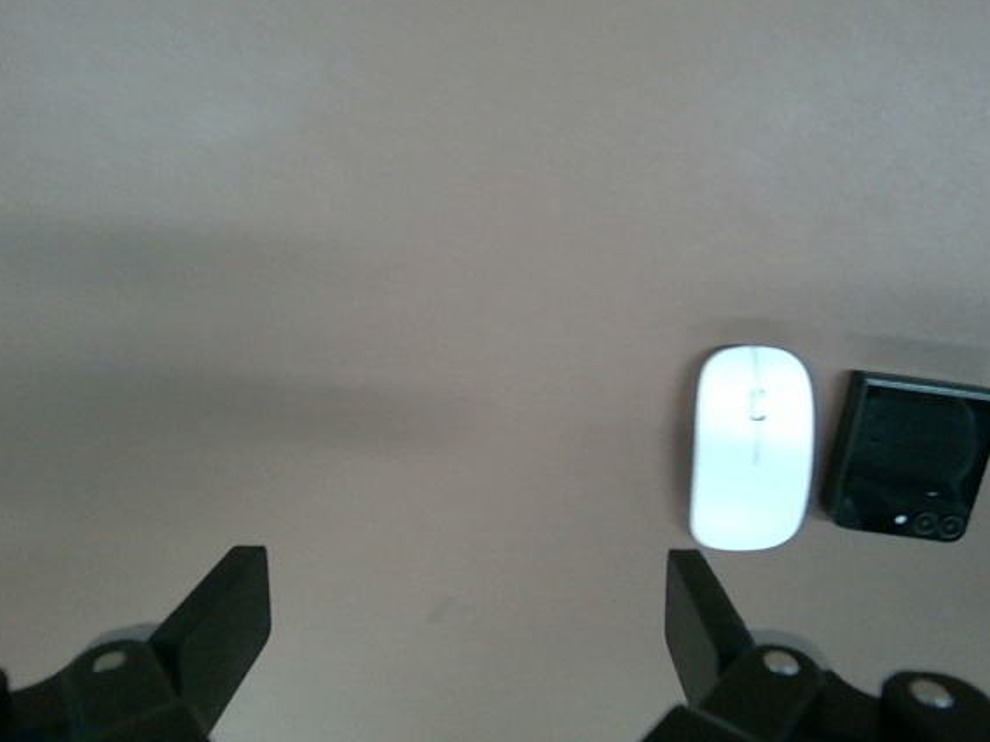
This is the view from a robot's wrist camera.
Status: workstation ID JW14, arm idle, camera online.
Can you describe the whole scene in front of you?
I'm looking down at a plain, greyish-beige surface that is mostly empty. A white computer mouse sits on the right, next to a dark, glossy device with two camera lenses that looks like a folded phone. The two black fingers of my gripper reach in from the bottom of the view, open and holding nothing.

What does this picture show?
It shows a white computer mouse beside a dark, glossy device with camera lenses on a plain surface, with my black gripper fingers at the bottom.

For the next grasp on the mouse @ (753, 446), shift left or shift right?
right

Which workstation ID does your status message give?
Workstation JW14.

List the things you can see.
A white mouse, a black device with two camera lenses, and my two black gripper fingers.

